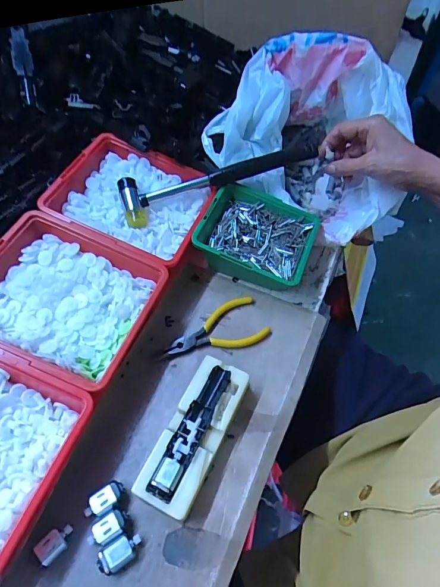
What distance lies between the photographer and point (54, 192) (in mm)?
425

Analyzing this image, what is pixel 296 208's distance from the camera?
45.9cm

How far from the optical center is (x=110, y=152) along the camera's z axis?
47.8 cm

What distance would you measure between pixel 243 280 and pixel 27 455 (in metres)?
0.276

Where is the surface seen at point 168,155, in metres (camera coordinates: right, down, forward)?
(-0.064, -0.170, 0.467)

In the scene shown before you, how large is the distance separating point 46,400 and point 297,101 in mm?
490

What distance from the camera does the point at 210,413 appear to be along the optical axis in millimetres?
344

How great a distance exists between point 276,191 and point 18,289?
31.2 centimetres

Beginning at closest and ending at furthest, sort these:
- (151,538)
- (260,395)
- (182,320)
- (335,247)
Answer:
(151,538) → (260,395) → (182,320) → (335,247)

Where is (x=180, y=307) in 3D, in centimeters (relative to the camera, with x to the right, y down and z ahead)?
(-4.5, 1.6, 43.3)

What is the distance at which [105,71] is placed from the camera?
52.0 cm

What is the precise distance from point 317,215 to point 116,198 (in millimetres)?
262

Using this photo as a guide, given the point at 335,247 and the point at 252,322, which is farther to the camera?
the point at 335,247

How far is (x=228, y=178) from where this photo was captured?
0.451 m

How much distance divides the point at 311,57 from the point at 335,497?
1.671 ft

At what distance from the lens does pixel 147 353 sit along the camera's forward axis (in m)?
0.400

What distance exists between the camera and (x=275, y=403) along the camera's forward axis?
371 millimetres

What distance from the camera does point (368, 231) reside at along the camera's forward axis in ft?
1.525

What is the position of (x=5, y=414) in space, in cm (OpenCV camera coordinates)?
(-18.2, 10.2, 32.0)

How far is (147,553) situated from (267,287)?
0.928 feet

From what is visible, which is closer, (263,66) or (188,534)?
(188,534)

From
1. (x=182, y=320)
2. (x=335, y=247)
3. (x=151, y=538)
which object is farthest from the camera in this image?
(x=335, y=247)

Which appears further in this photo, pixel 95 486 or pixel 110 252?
pixel 110 252
